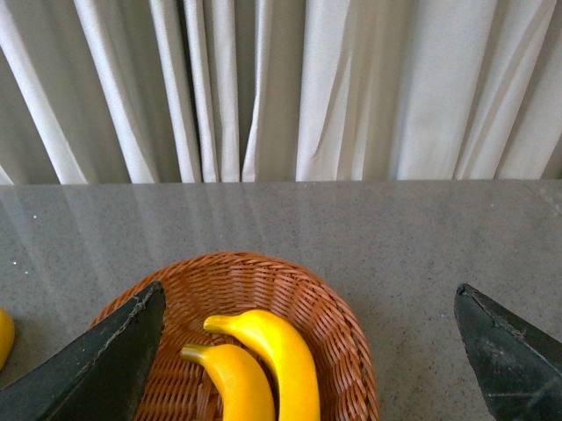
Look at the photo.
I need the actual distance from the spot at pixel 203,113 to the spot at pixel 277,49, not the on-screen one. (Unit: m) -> Around 0.157 meters, point to point.
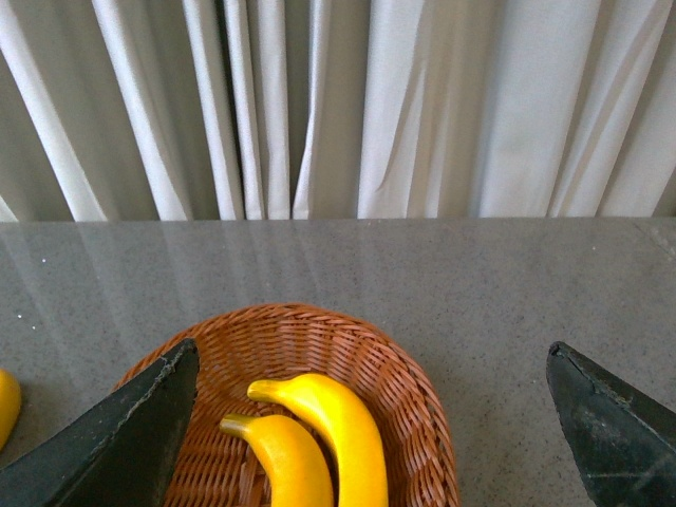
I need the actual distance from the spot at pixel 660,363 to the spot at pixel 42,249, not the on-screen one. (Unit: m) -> Around 0.759 meters, point to point.
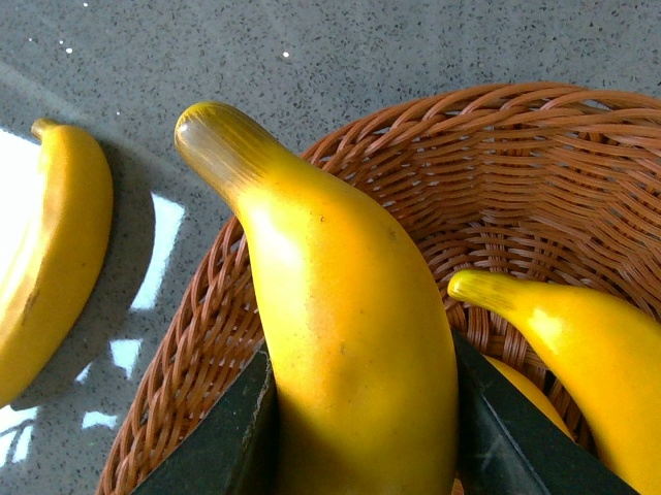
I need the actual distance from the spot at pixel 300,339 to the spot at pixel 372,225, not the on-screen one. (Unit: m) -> Around 0.026 meters, point to point.
